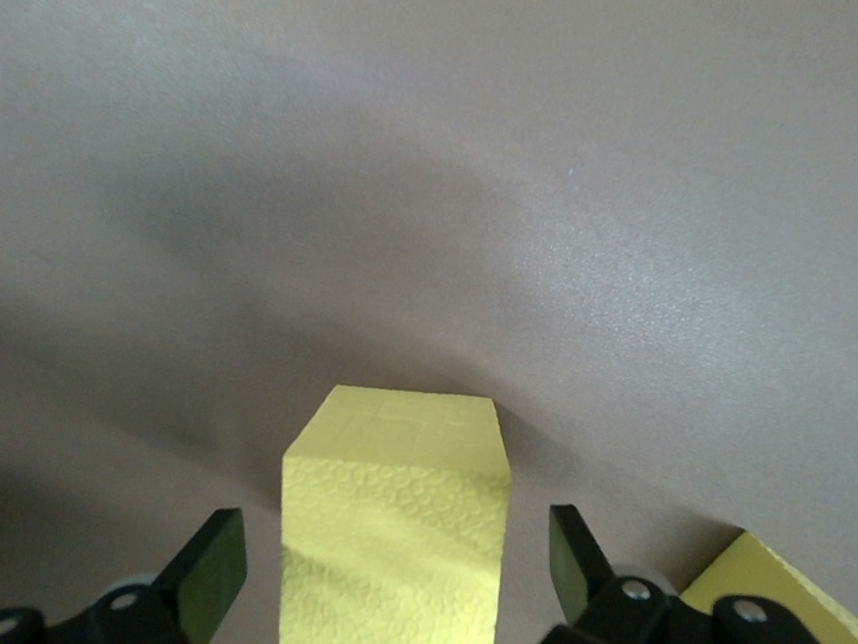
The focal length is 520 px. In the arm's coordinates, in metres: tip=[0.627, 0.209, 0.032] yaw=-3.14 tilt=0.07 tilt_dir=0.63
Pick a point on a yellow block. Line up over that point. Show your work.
Yellow block: pixel (397, 475)
Spot straight below the gripper: (397, 513)
Gap right in the image ≈ 0.003 m
Gap up in the image ≈ 0.025 m
Image right, in the arm's axes = (cos(yaw), sin(yaw)) = (cos(-3.14), sin(-3.14)) = (-1.000, -0.002)
Image up, in the arm's axes = (-sin(yaw), cos(yaw)) = (0.002, -1.000)
Move = gap right × image right + gap up × image up = 0.003 × (-1.000, -0.002) + 0.025 × (0.002, -1.000) = (-0.003, -0.025) m
Goal = tip + move = (0.627, 0.209) + (-0.003, -0.025) = (0.624, 0.184) m
Distance to move = √((-0.003)² + (-0.025)²) = 0.025 m
Lined up to begin with (within 0.02 m)? 0.025 ≥ 0.02, so no
